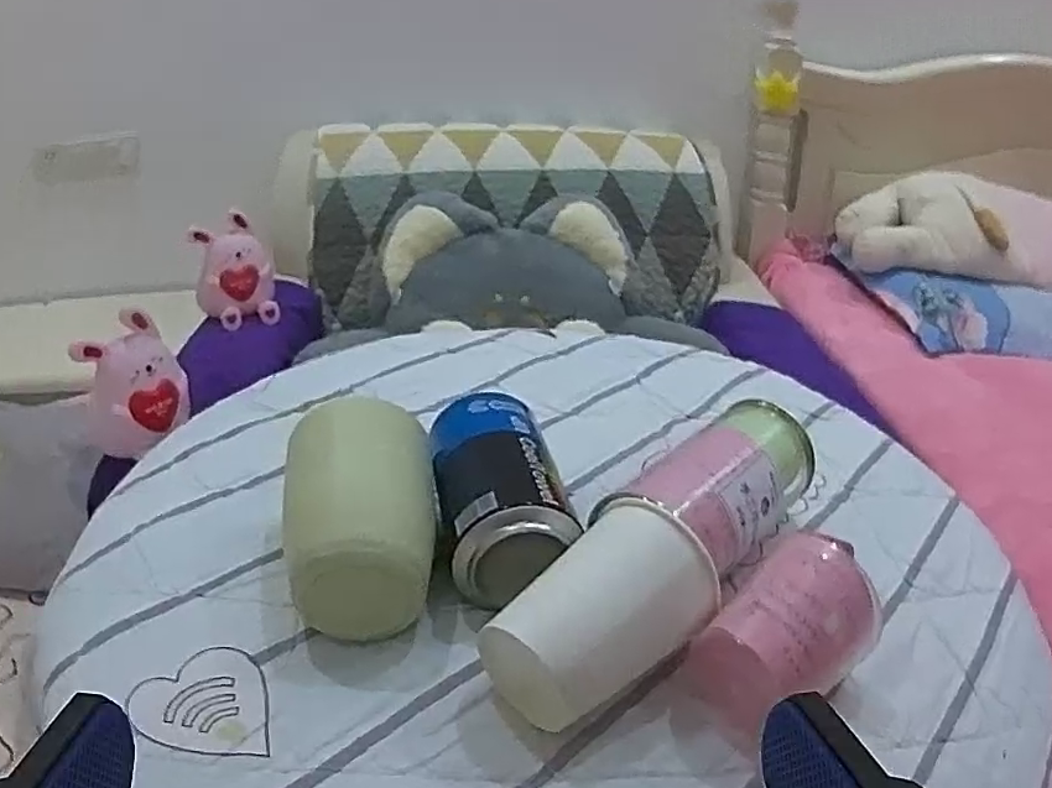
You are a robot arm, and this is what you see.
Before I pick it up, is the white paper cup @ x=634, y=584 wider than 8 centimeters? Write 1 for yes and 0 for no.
0

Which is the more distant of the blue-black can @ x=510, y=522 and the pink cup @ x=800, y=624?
That's the blue-black can.

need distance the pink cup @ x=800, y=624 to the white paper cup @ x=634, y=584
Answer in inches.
About 2.8 inches apart.

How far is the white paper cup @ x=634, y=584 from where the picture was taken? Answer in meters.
The camera is 0.297 meters from the white paper cup @ x=634, y=584.

